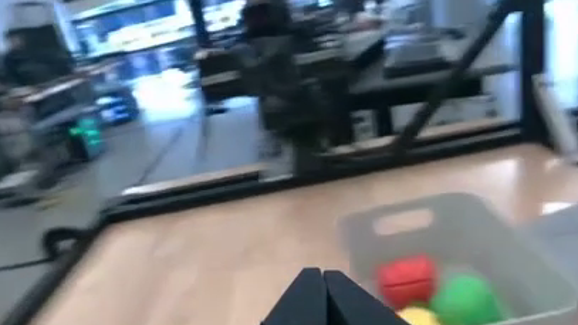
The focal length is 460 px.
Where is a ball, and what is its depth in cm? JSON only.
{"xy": [466, 307], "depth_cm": 34.8}
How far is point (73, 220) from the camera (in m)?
3.19
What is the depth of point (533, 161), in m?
0.66
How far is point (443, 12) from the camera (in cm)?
322.2
